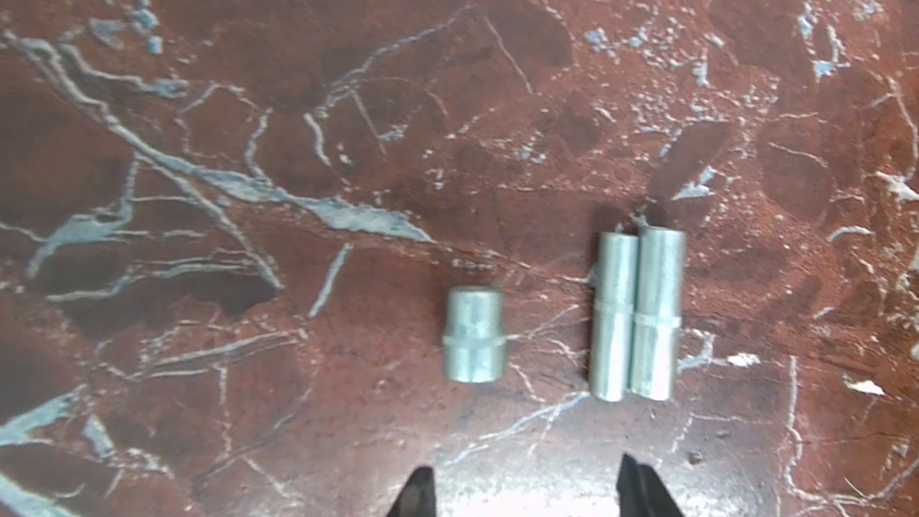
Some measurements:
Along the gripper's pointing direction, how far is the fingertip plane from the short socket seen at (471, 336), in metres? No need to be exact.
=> 0.05
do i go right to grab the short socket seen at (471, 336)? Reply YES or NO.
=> NO
